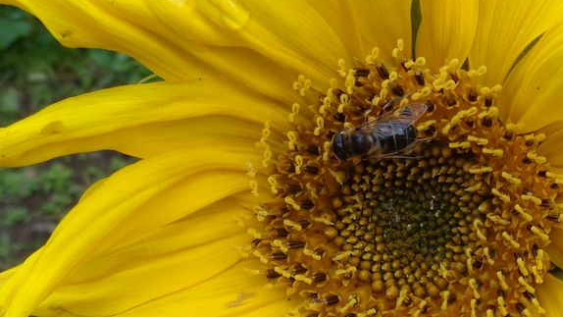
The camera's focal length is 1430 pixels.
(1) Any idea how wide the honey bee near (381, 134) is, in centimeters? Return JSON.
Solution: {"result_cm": 0.5}
